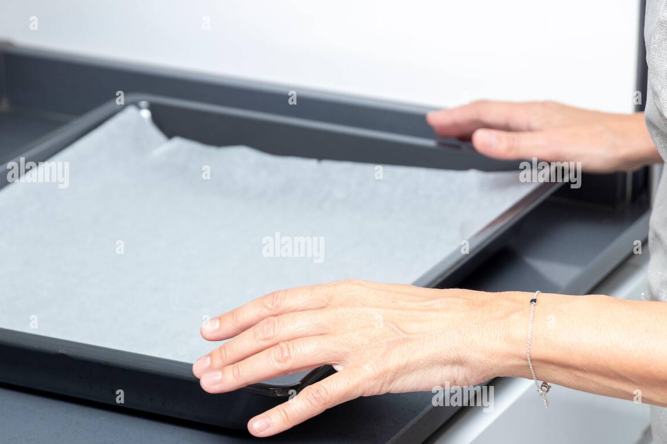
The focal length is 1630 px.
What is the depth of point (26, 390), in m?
0.941
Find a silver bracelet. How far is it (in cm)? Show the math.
Position in the image: (537, 384)
Edges: (535, 293), (547, 408)
Size in the image = √((547 - 535)² + (408 - 293)²) = 116 px
Actual size ≈ 6.3 cm
Distance from the camera = focal length × actual size / size in the image = 1630 × 6.3 / 116 = 88.5 cm
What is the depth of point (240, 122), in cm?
122.2
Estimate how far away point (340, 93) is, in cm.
128.8
